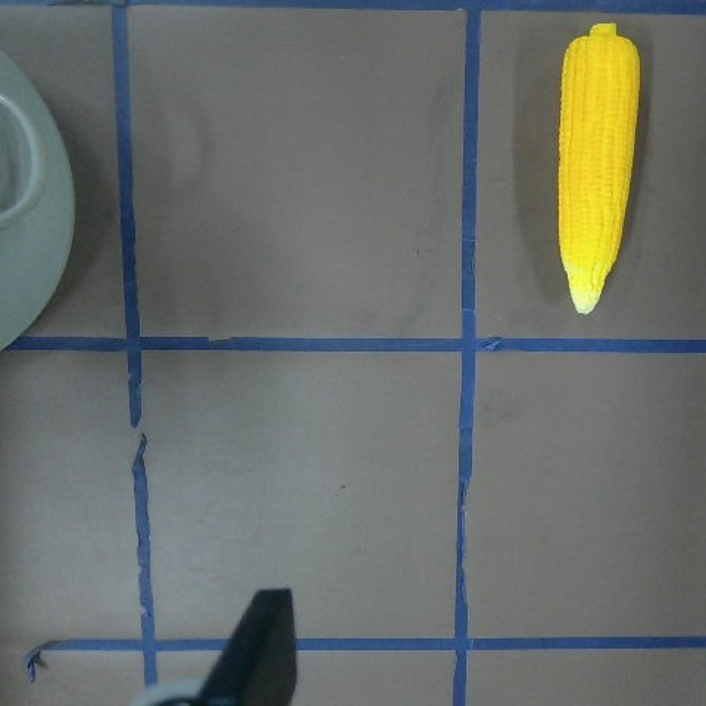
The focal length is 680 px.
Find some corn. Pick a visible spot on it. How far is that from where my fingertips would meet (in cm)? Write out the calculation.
Where the fingertips would meet: at (498, 601), depth ≈ 16.0 cm
Corn: at (602, 62), depth ≈ 43.9 cm
Ahead = object depth - fingertip depth = 43.9 - 16.0 = 27.9 cm
Right of the fingertips ≈ 8.8 cm
Down from the fingertips ≈ -24.6 cm
Total distance = √(ahead² + right² + down²) = √(27.9² + 8.8² + (-24.6)²) = 38.2 cm
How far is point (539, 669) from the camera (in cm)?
55.1
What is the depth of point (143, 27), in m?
0.47
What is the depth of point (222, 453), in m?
0.52
